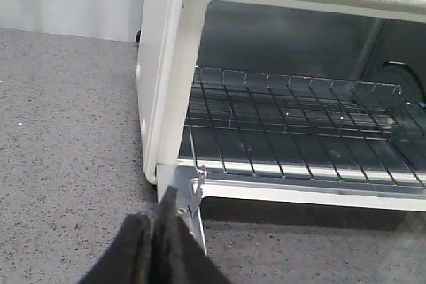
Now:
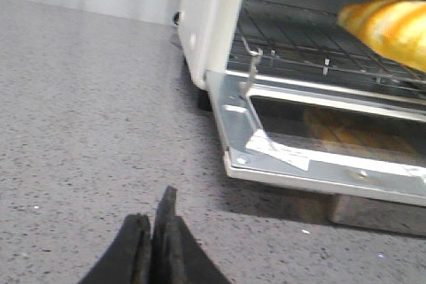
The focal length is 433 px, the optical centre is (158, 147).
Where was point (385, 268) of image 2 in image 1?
out of view
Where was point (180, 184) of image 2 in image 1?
out of view
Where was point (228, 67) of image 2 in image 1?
[180, 154]
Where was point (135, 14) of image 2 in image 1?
[96, 32]
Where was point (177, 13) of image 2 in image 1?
[140, 32]
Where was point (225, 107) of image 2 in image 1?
hidden
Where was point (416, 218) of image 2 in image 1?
out of view
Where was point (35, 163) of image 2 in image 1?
out of view
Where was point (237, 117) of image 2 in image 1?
hidden
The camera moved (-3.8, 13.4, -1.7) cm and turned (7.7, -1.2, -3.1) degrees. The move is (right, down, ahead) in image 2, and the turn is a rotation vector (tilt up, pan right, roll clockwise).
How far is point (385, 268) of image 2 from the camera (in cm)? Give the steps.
Match in image 1: out of view, so can't triangulate
Depth by eye ≈ 24.4 cm
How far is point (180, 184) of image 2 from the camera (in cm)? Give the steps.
Match in image 1: out of view, so can't triangulate
Depth by eye ≈ 28.8 cm
